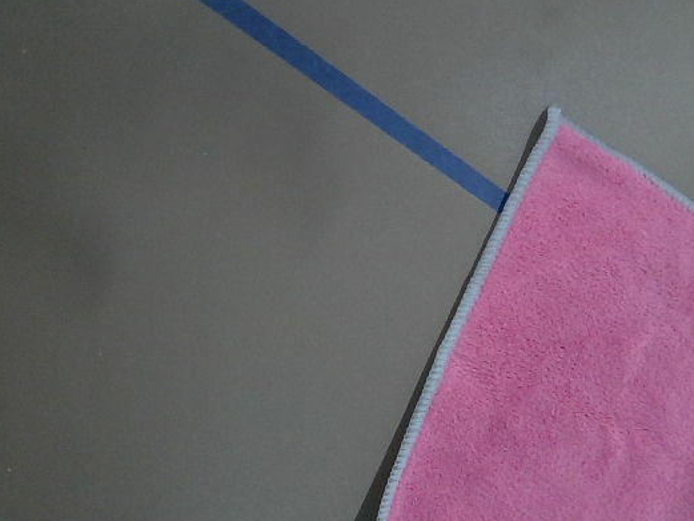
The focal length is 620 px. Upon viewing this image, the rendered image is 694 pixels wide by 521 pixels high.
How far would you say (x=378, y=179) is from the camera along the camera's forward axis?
0.27 m

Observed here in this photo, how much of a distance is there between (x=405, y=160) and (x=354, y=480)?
141mm

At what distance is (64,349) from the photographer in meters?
0.23

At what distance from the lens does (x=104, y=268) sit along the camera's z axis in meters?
0.23

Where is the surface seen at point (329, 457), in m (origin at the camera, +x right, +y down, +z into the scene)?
(-0.007, 0.085, 0.266)

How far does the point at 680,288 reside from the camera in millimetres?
319

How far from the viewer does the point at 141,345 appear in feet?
0.79

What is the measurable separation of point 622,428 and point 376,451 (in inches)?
5.29

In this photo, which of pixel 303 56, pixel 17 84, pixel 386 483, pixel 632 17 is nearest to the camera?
pixel 17 84

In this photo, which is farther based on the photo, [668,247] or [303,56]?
[668,247]

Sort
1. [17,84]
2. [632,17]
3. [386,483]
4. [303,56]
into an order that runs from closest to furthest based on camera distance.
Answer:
[17,84] < [303,56] < [386,483] < [632,17]

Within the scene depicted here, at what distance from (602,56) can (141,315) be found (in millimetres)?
242

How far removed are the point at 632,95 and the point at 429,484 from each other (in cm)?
21.3

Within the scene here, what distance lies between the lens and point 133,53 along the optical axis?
233 millimetres

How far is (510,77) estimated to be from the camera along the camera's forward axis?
0.924ft

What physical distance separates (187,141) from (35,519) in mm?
151

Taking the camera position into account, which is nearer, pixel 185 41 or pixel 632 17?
pixel 185 41

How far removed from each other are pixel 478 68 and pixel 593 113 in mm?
66

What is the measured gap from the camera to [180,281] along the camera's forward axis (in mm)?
243

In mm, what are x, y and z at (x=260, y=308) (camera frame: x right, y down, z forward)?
(-35, 20, 253)

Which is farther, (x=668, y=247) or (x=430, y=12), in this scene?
(x=668, y=247)

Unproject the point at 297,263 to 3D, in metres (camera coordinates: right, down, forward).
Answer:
(-0.020, 0.001, 0.257)

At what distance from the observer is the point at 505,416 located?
291mm
